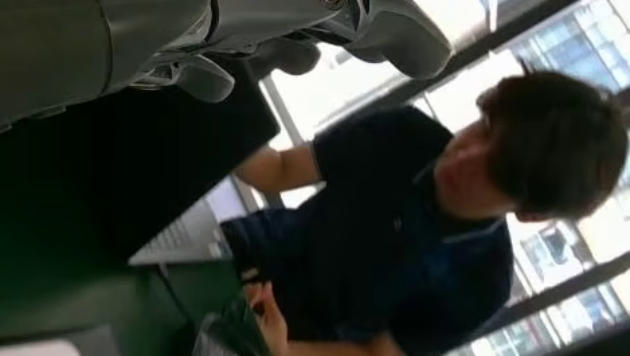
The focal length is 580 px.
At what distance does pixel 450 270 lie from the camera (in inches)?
35.46

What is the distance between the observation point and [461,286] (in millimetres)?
899

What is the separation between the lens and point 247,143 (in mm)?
420

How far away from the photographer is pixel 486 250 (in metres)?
0.898

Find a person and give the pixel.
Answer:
(427, 227)

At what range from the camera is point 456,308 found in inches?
35.44
